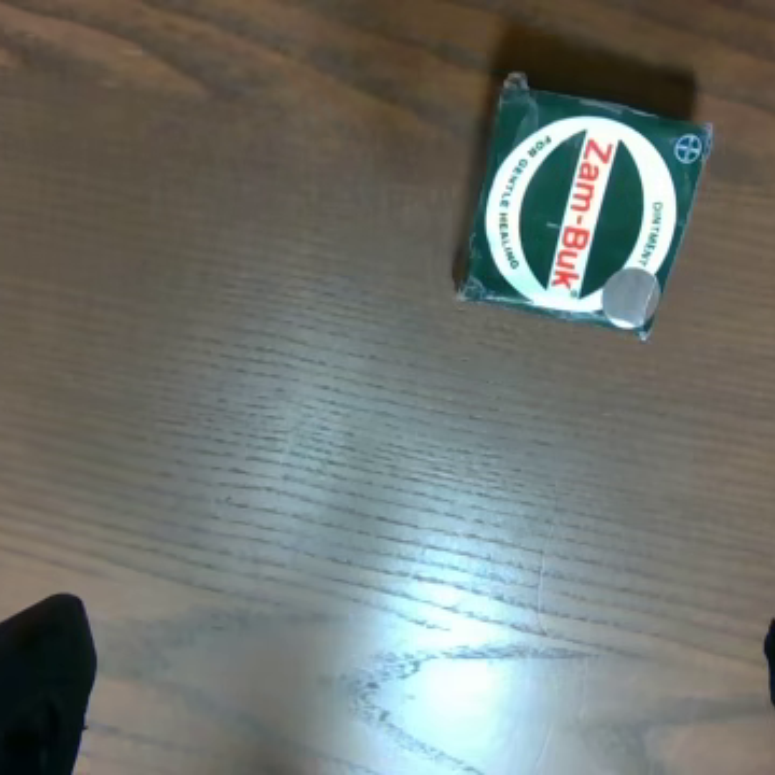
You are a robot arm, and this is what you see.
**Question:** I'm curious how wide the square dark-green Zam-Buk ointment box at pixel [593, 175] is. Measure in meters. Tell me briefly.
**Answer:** Something like 0.060 m.

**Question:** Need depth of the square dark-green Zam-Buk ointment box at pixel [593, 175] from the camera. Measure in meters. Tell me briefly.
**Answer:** 0.200 m from the camera.

